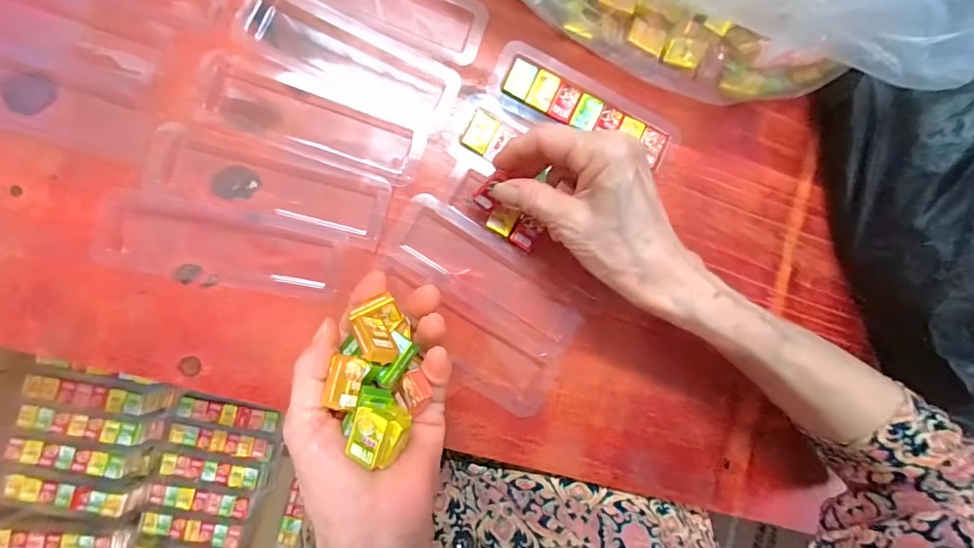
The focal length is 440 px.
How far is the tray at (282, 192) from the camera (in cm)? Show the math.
Endpoints: (147, 150), (387, 210)
Physical size ≈ 15.3 cm
Size in the image = √((387 - 147)² + (210 - 150)²) = 247 px
Distance from the camera = focal length · physical size / size in the image = 440 · 15.3 / 247 = 27.3 cm
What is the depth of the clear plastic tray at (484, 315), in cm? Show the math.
Endpoints: (399, 221), (553, 384)
Physical size ≈ 15.0 cm
Size in the image = √((553 - 399)² + (384 - 221)²) = 224 px
Distance from the camera = focal length · physical size / size in the image = 440 · 15.0 / 224 = 29.5 cm
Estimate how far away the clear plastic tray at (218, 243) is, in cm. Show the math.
Endpoints: (95, 223), (342, 268)
Physical size ≈ 15.3 cm
Size in the image = √((342 - 95)² + (268 - 223)²) = 251 px
Distance from the camera = focal length · physical size / size in the image = 440 · 15.3 / 251 = 26.8 cm
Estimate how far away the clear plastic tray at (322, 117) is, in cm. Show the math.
Endpoints: (201, 79), (421, 150)
Physical size ≈ 14.6 cm
Size in the image = √((421 - 201)² + (150 - 79)²) = 231 px
Distance from the camera = focal length · physical size / size in the image = 440 · 14.6 / 231 = 27.8 cm
